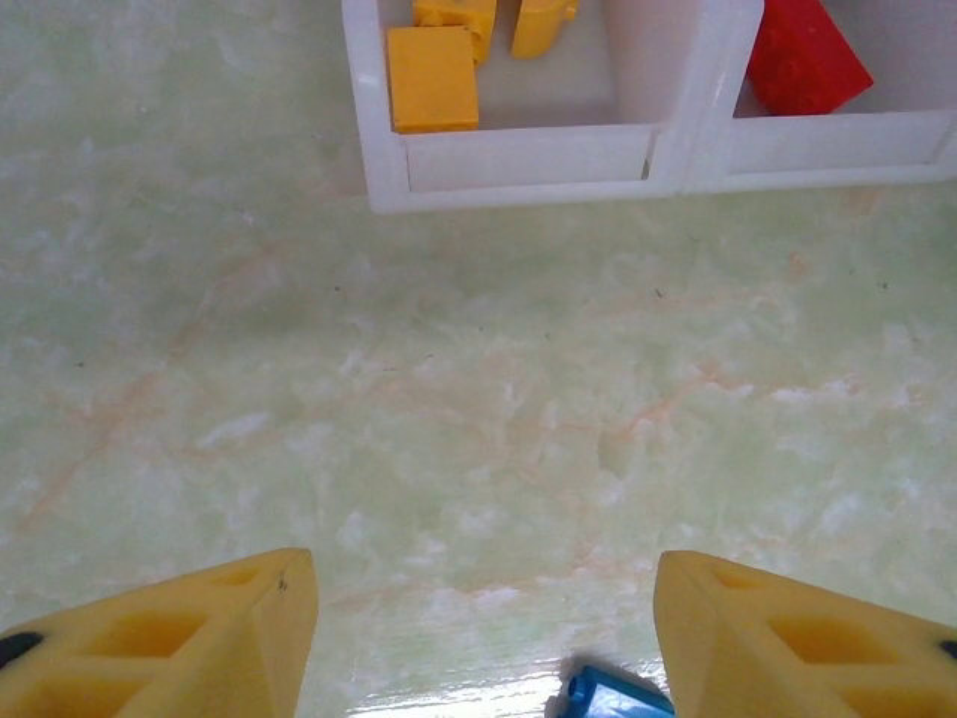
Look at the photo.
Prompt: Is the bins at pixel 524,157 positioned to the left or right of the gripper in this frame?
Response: Right.

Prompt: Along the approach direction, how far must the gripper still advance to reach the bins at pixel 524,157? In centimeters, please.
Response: 15.4 cm.

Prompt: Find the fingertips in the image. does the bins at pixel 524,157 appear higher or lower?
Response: Higher.

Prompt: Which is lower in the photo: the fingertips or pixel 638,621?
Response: Pixel 638,621.

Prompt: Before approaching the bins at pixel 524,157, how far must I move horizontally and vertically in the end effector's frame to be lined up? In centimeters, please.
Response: Right by 1.2 cm, then up by 3.2 cm.

